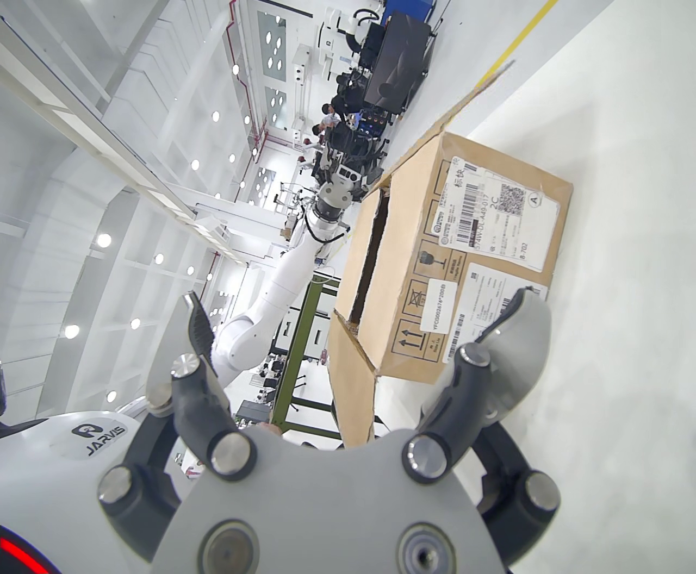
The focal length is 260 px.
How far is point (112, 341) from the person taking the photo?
185.08 inches

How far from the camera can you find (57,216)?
11.873ft

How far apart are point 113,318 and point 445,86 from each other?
6.36m

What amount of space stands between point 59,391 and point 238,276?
4.45m

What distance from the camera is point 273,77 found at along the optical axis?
6.39m

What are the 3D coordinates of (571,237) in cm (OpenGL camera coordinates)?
(23.3, 3.4, -24.3)

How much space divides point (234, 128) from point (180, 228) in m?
3.03

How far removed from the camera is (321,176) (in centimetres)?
54.8

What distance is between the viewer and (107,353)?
182.08 inches

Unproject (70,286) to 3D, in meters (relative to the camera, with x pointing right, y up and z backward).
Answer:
(-4.337, -0.249, -3.956)

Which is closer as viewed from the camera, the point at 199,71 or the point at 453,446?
the point at 453,446

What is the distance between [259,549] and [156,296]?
7066 mm

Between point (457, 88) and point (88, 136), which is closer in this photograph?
point (457, 88)

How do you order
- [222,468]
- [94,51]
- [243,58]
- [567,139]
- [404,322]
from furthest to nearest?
[243,58] → [94,51] → [567,139] → [404,322] → [222,468]

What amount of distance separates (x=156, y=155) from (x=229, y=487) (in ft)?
20.33

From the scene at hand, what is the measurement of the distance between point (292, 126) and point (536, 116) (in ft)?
25.49

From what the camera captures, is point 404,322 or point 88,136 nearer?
point 404,322

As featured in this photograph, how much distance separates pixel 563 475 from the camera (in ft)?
0.63

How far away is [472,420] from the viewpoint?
6.4 centimetres

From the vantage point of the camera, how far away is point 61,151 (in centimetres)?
361.1

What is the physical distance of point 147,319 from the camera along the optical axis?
18.216 feet

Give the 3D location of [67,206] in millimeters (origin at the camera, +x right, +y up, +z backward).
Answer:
(-4170, 1006, -3744)

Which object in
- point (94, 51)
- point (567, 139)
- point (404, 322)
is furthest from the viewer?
point (94, 51)
